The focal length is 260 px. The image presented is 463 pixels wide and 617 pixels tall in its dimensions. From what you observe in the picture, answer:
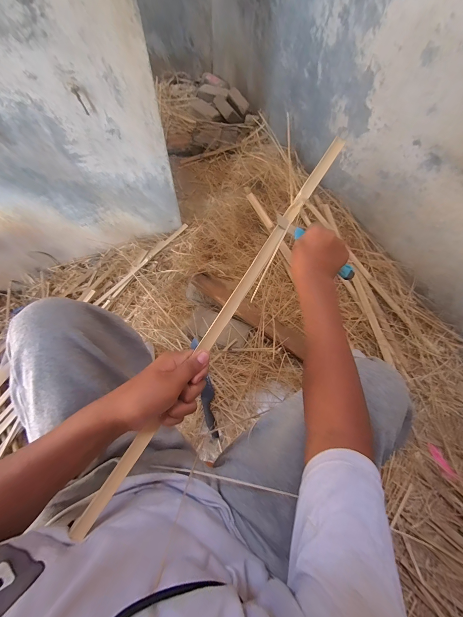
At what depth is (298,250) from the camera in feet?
1.354

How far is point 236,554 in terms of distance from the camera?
320 mm

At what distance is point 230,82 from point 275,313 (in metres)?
1.543

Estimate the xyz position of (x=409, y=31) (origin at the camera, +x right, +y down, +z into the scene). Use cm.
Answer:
(47.4, -73.9, 68.2)

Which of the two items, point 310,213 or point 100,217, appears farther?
point 310,213

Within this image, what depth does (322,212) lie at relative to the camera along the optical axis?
108.9cm

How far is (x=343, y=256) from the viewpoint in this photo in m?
0.409

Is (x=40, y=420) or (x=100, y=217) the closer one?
(x=40, y=420)

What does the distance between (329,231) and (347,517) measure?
35.4 cm

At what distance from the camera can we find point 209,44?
158.9 cm

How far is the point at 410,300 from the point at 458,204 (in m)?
0.335

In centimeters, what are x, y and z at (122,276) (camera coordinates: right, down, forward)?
(-42.1, -12.5, 98.6)

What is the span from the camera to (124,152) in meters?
0.746

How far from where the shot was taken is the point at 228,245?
3.279 feet

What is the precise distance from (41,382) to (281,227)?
1.404ft

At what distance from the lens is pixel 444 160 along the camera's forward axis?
27.90 inches

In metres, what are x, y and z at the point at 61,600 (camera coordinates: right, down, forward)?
(-0.116, 0.199, 0.174)

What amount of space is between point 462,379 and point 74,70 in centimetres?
134.6

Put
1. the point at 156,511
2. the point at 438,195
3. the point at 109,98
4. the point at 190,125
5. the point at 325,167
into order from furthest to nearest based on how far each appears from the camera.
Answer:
the point at 190,125 → the point at 438,195 → the point at 109,98 → the point at 325,167 → the point at 156,511

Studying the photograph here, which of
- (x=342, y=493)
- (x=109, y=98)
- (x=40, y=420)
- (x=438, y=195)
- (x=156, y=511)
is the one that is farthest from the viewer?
(x=438, y=195)

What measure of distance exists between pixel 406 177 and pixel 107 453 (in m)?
1.079

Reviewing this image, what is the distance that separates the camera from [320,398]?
0.329 metres

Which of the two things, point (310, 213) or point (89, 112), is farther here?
point (310, 213)
